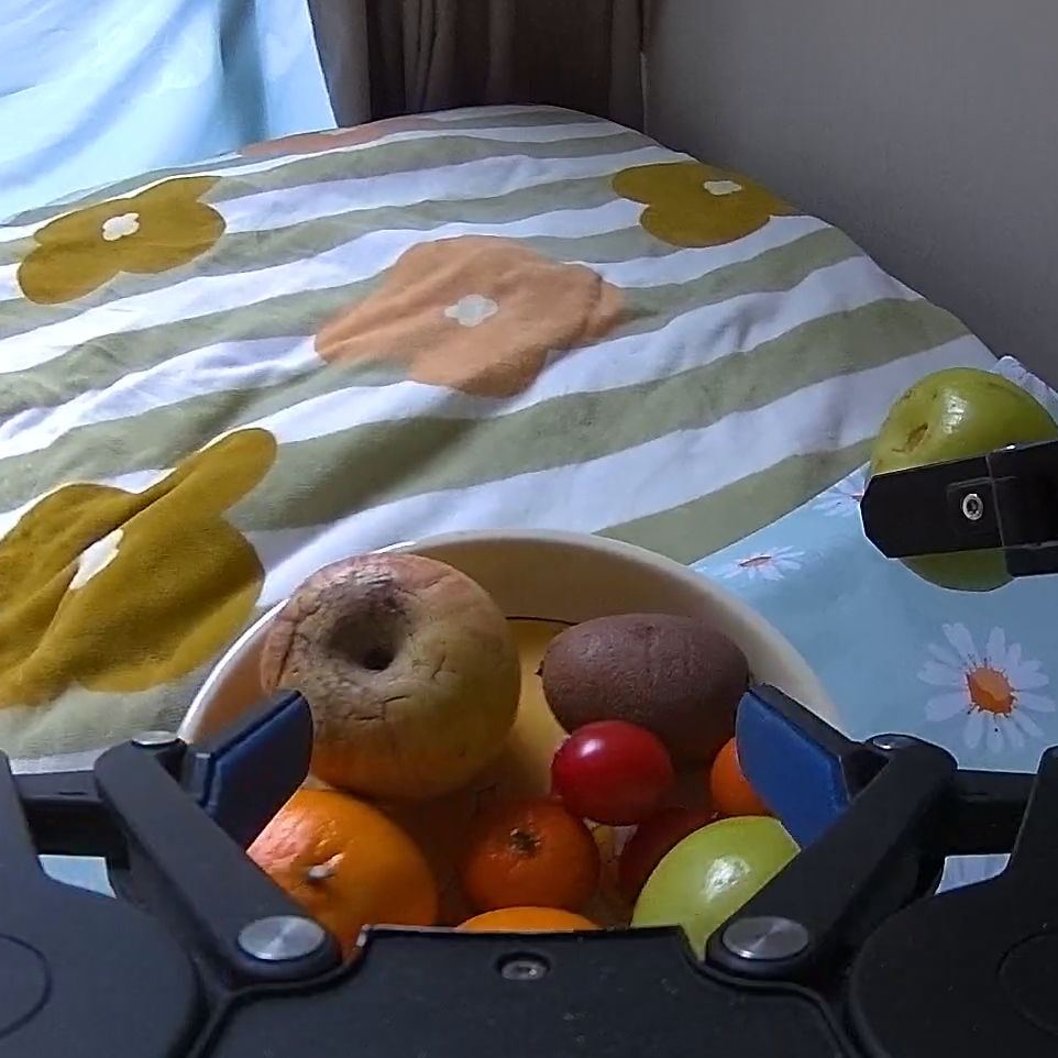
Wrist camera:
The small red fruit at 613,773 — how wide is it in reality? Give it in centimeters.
3.2 centimeters
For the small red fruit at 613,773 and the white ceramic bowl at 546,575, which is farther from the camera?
the white ceramic bowl
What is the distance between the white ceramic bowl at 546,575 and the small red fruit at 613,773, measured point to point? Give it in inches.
3.3 inches
